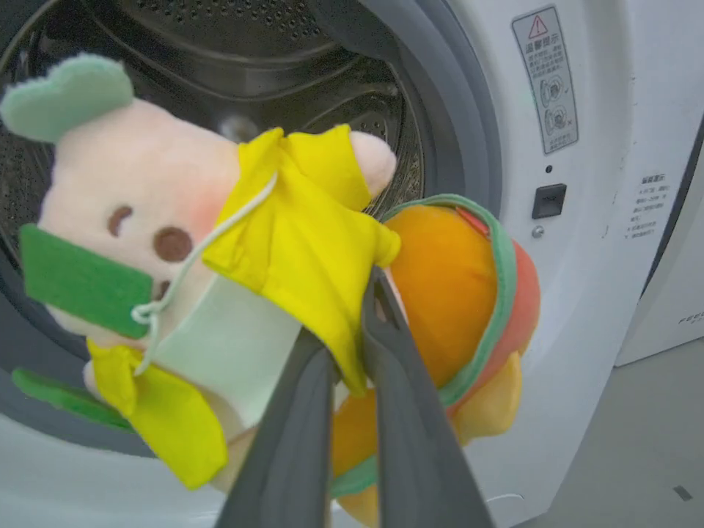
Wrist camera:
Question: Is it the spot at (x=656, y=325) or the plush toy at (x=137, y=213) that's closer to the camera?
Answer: the plush toy at (x=137, y=213)

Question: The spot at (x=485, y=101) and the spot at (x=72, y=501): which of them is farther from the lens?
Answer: the spot at (x=72, y=501)

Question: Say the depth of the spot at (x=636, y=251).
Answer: 25.3 centimeters

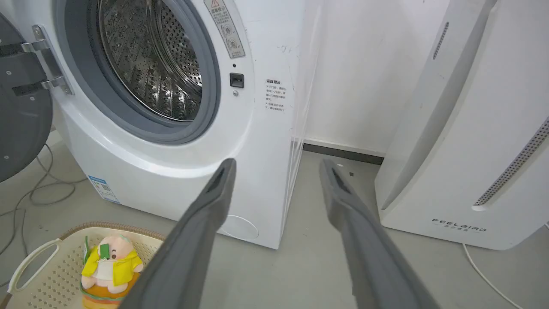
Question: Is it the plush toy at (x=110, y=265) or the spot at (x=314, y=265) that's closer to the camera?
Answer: the plush toy at (x=110, y=265)

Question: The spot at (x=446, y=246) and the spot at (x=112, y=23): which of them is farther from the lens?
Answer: the spot at (x=446, y=246)

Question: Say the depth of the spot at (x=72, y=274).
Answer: 47.3 centimeters

